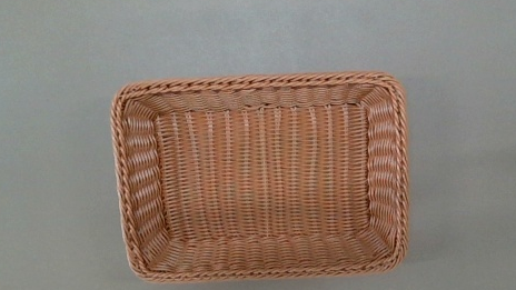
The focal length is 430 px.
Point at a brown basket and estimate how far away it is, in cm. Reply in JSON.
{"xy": [255, 177], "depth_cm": 56.8}
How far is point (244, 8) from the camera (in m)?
0.540
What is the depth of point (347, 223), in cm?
57.9
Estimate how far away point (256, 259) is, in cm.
54.6
